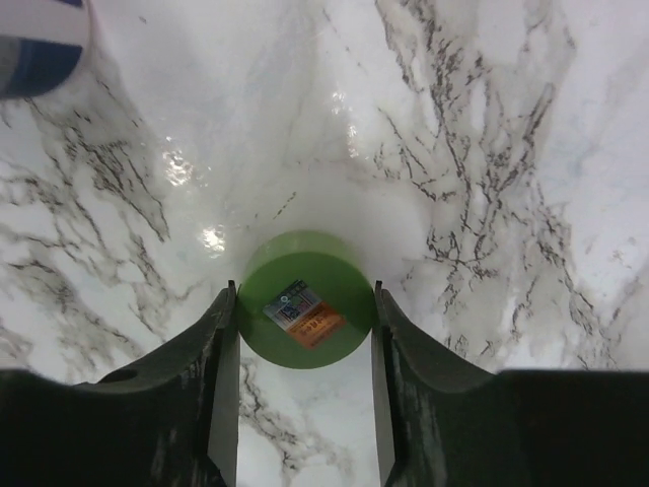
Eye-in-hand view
What distance separates point (607,67) from the camera? Report lengths in centimeters. Digits only. Answer: 14.3
How far back is point (426,316) relative to the round green cap at (304,309), as seen by the camera? Report lengths in centimeters. Digits only. Answer: 4.1
Okay, point (599,88) versus point (47,55): which one's closer to the camera? Answer: point (47,55)
depth from camera for point (134,250)
Report lengths in centimeters. Digits only. Answer: 15.4
